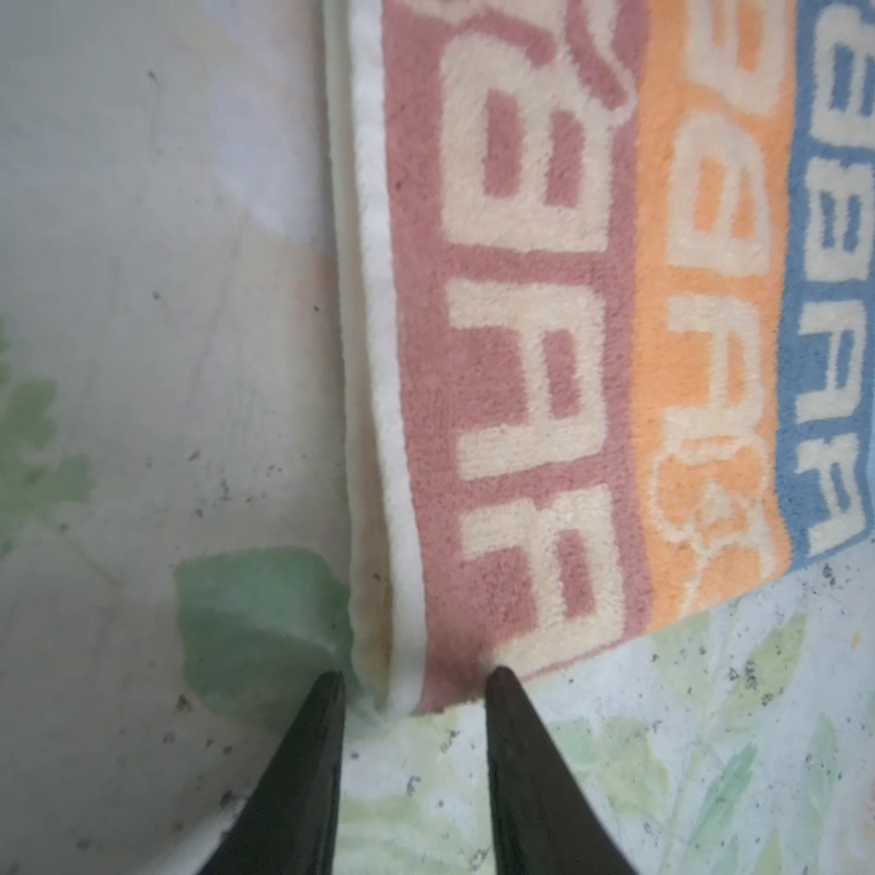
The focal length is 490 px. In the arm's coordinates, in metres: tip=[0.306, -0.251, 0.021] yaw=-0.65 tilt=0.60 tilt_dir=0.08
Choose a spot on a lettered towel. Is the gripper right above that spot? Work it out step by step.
Lettered towel: pixel (650, 198)
Spot straight below the gripper: (413, 705)
Error right in the image ≈ 0.055 m
Error up in the image ≈ 0.095 m
Image right, in the arm's axes = (cos(yaw), sin(yaw)) = (cos(-0.65), sin(-0.65)) = (0.796, -0.605)
Image up, in the arm's axes = (-sin(yaw), cos(yaw)) = (0.605, 0.796)
Move = error right × image right + error up × image up = 0.055 × (0.796, -0.605) + 0.095 × (0.605, 0.796) = (0.101, 0.042) m
Target = tip + move = (0.306, -0.251) + (0.101, 0.042) = (0.407, -0.209) m
Distance to move = √(0.101² + 0.042²) = 0.109 m
Lined up (within 0.02 m)? 0.109 ≥ 0.02, so no
